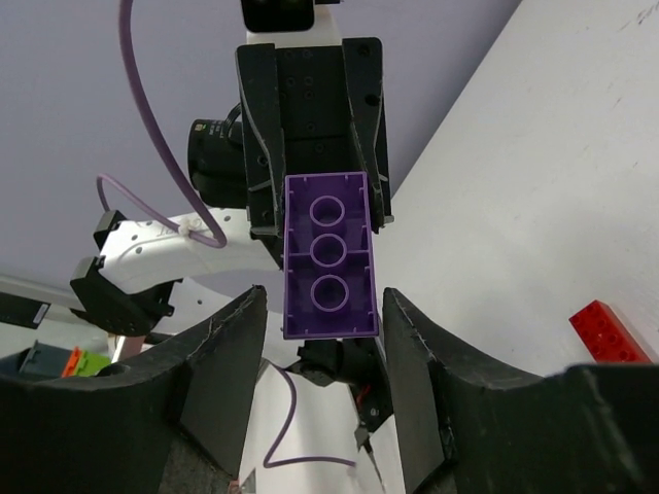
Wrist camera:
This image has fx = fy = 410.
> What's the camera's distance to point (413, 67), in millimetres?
712
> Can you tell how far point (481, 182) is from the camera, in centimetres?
58.1
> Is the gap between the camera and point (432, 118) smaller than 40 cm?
no
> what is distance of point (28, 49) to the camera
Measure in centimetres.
57.7
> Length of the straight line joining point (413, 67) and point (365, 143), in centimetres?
60.6
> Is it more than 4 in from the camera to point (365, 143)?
yes
